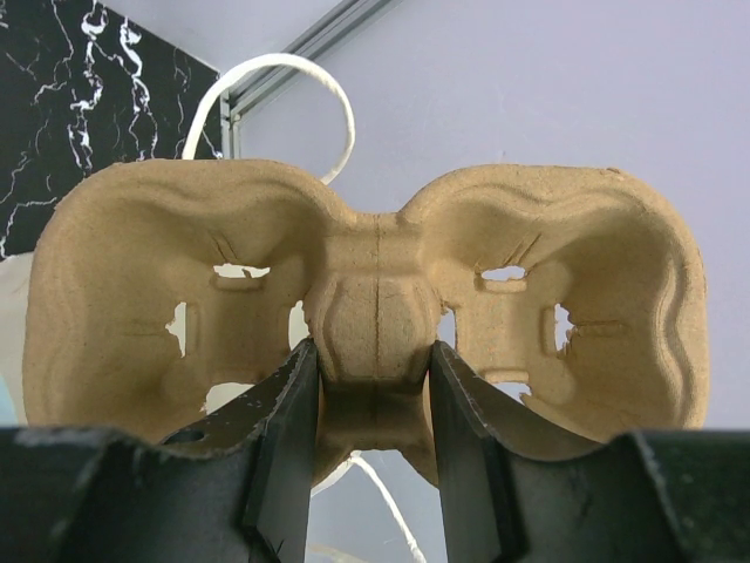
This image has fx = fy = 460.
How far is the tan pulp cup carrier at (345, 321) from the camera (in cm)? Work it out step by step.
Physical size: about 21.2 cm
Opposite edges: (28, 315), (705, 329)
Size in pixels = sqrt((705 - 28)^2 + (329 - 315)^2) = 677 px
Depth = focal length * physical size / size in pixels = 460 * 21.2 / 677 = 14.4 cm
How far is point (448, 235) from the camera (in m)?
0.161
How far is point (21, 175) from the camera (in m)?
0.403
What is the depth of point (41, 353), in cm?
13.4
